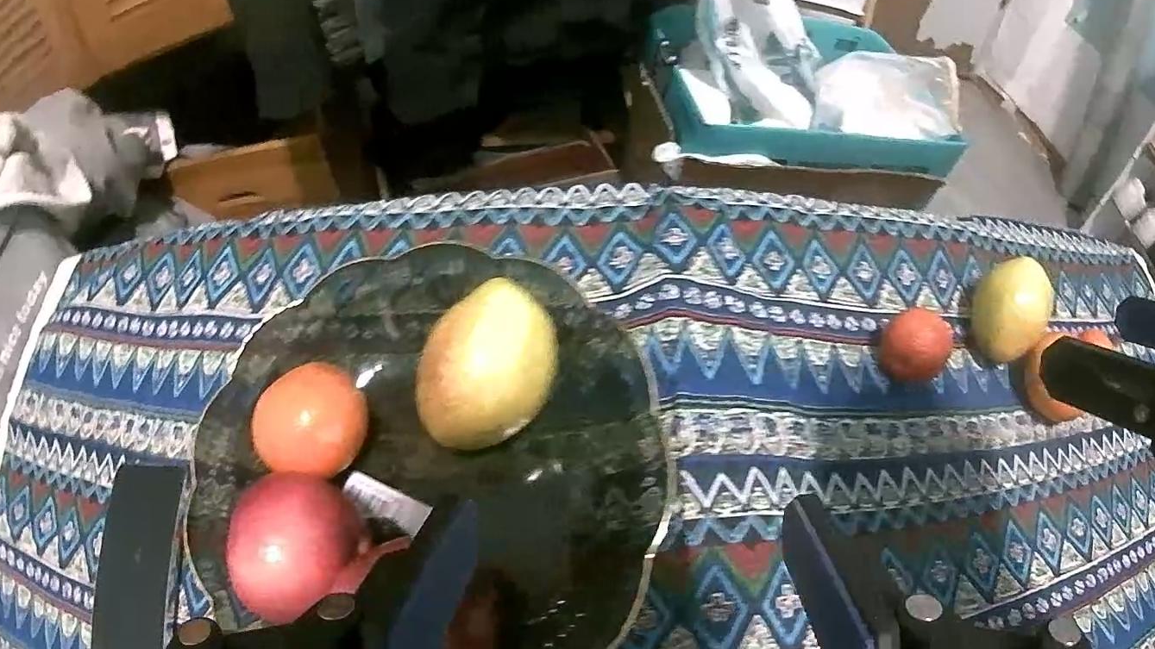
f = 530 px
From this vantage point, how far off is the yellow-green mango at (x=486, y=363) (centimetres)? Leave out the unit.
22.1

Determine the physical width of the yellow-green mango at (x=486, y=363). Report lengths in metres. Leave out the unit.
0.079

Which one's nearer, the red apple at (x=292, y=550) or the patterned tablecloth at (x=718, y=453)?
red apple

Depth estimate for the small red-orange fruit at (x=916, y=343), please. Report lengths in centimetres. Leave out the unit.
27.7

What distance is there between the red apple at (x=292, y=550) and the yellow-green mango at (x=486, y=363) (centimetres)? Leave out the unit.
11.5

